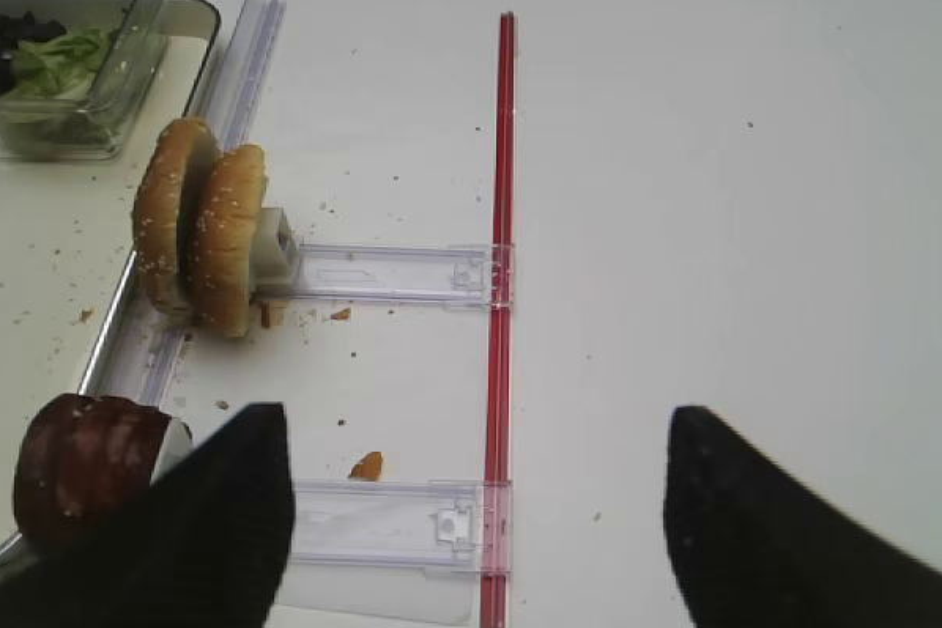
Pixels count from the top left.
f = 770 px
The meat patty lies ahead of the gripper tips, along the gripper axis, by 133 millimeters.
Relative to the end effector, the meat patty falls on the left.
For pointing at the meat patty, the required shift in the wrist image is down.
